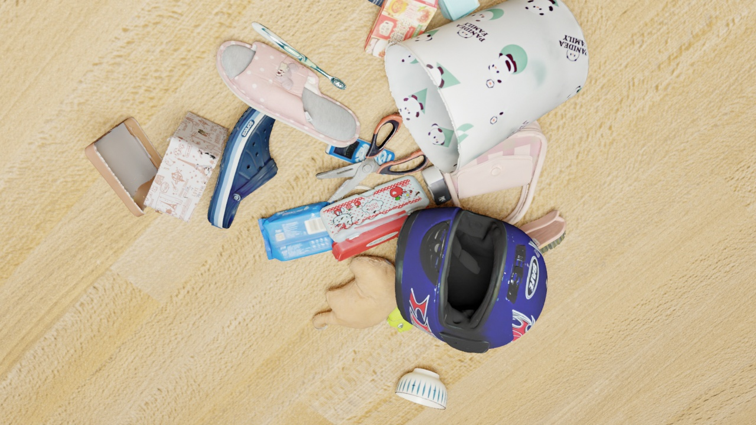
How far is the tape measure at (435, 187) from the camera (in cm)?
102.0
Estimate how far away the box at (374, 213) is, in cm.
102.8
